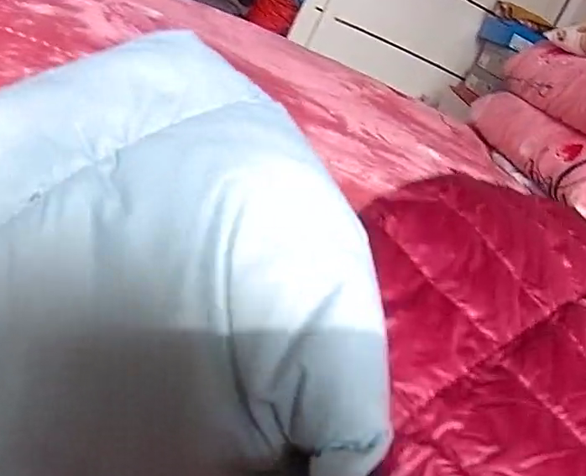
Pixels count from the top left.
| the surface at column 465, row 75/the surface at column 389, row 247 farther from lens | The surface at column 465, row 75. |
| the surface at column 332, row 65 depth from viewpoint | 1.21 metres. |
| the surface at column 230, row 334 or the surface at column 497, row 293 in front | The surface at column 230, row 334. |
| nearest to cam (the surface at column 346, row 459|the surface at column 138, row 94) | The surface at column 346, row 459. |
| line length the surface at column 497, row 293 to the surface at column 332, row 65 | 1.06 metres. |
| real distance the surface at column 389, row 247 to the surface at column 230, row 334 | 0.11 metres. |
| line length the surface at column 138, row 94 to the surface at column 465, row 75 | 2.15 metres. |
